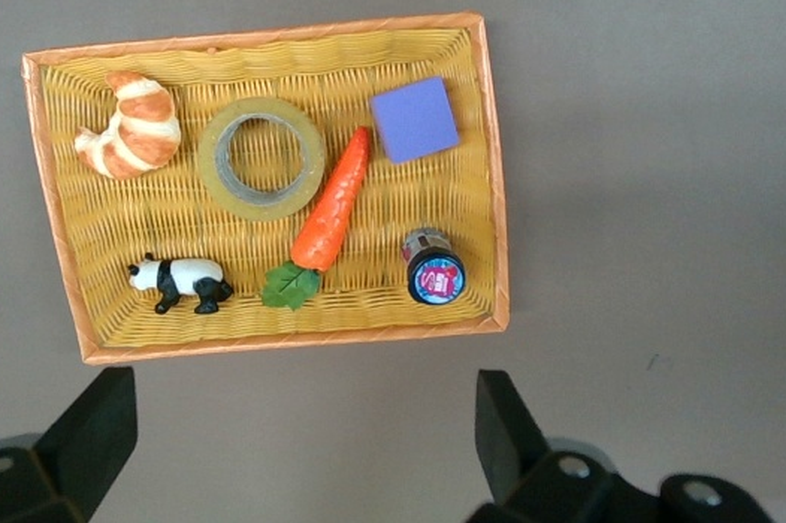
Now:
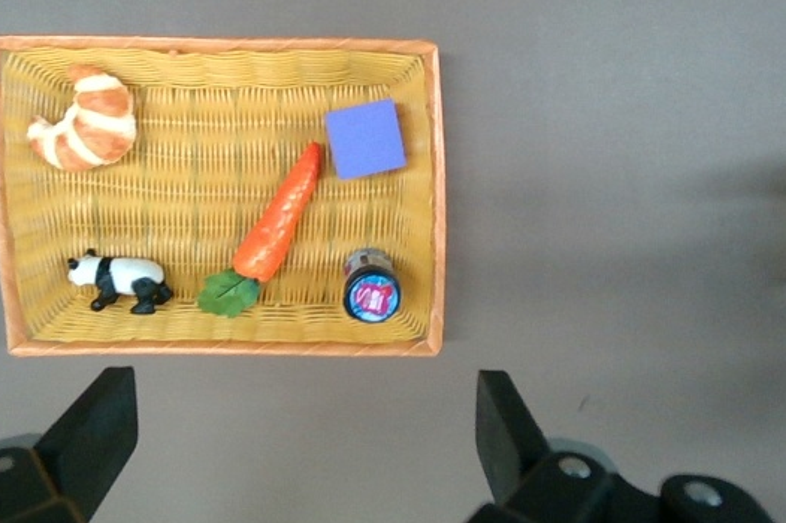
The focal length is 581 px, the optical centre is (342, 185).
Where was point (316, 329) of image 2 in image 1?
[379, 313]
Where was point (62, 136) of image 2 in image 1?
[109, 146]
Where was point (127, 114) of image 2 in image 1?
[171, 117]
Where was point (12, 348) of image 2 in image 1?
[86, 358]
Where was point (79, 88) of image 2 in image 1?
[121, 96]
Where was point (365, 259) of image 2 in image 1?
[424, 241]
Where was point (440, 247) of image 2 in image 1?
[500, 222]
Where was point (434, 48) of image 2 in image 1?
[479, 19]
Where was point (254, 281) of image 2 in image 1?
[314, 272]
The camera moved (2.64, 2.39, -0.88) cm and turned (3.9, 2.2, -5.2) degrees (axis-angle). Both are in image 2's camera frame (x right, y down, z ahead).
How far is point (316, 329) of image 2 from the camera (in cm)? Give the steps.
Match in image 1: (379, 313)
Lens distortion: small
Corrected for the turn = (379, 313) rotated by (-3.9, -2.2, 5.2) degrees = (343, 357)
Parallax in y = 357 - 329 = 28 px
Pixels from centre = 357 - 185 = 172 px
Depth = (focal length * move down - pixels from centre * move ahead) / parallax = (581 * 2.39 - 172 * (-0.88)) / 28 = (1388.59 - (-151.36)) / 28 = 1539.95 / 28 = 55.0 cm
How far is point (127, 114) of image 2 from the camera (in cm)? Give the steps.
Match in image 1: (171, 117)
Lens distortion: small
Corrected for the turn = (171, 117) rotated by (-3.9, -2.2, 5.2) degrees = (153, 140)
Parallax in x = 153 - 127 = 26 px
Pixels from centre = 153 - 342 = -189 px
Depth = (focal length * move right - pixels from centre * move ahead) / parallax = (581 * 2.64 - (-189) * (-0.88)) / 26 = (1533.84 - 166.32) / 26 = 1367.52 / 26 = 52.6 cm
